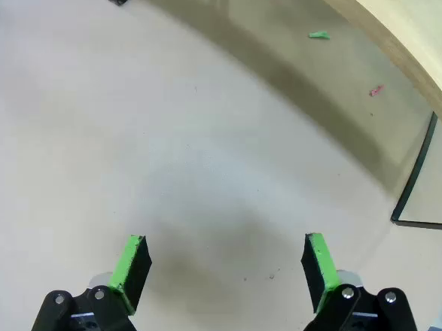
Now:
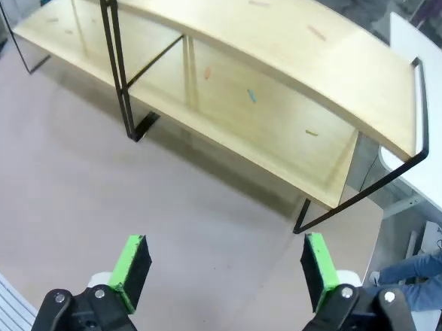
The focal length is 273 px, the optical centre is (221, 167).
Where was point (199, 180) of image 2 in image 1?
[237, 87]
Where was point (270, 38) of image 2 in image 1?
out of view
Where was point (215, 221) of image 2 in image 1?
[261, 181]
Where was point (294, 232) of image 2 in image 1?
[393, 219]
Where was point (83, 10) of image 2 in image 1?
out of view
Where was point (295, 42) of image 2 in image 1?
out of view
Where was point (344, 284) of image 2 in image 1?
on the gripper
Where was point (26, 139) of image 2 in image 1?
out of view
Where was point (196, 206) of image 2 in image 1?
[226, 144]
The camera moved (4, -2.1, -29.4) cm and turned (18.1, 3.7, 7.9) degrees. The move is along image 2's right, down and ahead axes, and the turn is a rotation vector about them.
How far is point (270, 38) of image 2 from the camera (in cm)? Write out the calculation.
In image 1: out of view, so can't triangulate
Depth ≈ 28.0 cm
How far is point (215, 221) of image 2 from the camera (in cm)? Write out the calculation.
In image 1: (261, 181)
Lens distortion: small
With the camera's turn undone = (261, 181) rotated by (-18.1, -3.7, -7.9) degrees = (253, 266)
Shift in y = 266 − 221 = 45 px
Pixels from centre = 266 − 167 = 99 px
Depth = (focal length × move down − pixels from centre × move ahead) / shift = (273 × (-2.1) − 99 × (-29.4)) / 45 = (-573.3 − (-2910.6)) / 45 = 2337.3 / 45 = 51.9 cm
